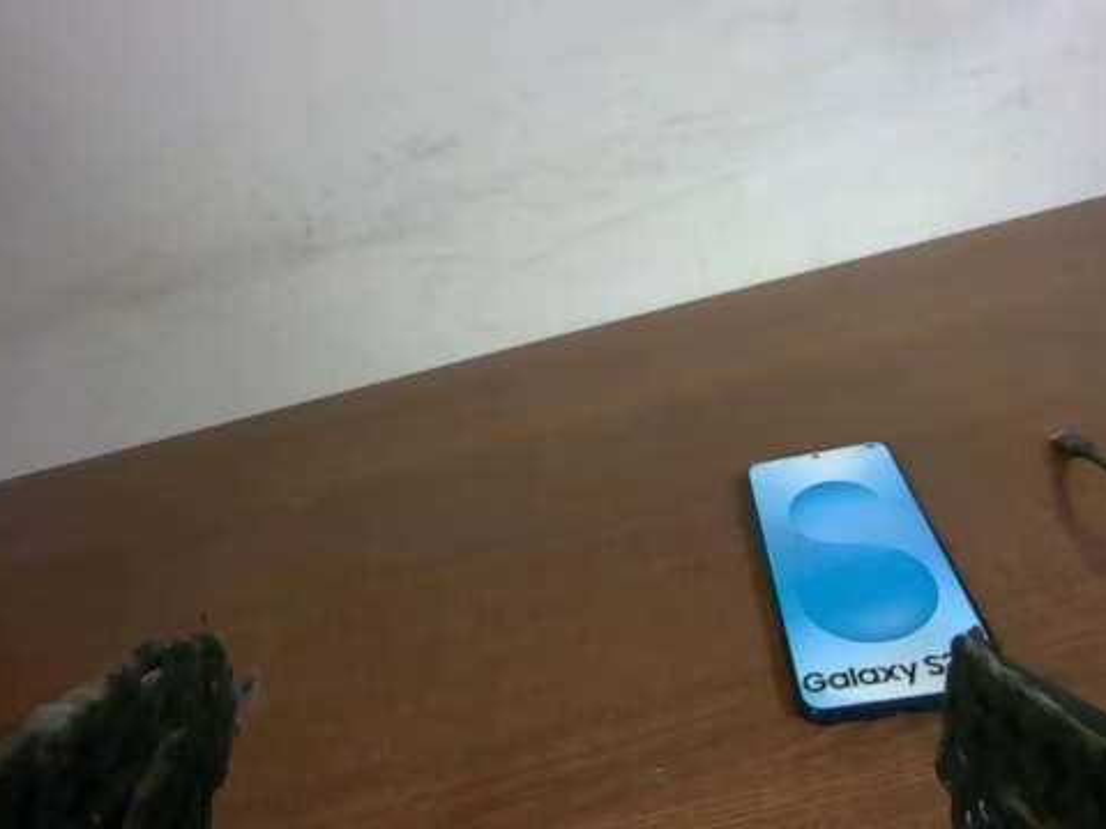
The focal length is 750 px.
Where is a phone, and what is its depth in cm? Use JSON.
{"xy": [874, 606], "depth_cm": 30.4}
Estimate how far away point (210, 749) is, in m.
0.090
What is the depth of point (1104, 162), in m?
0.610
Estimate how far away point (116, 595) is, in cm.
44.8
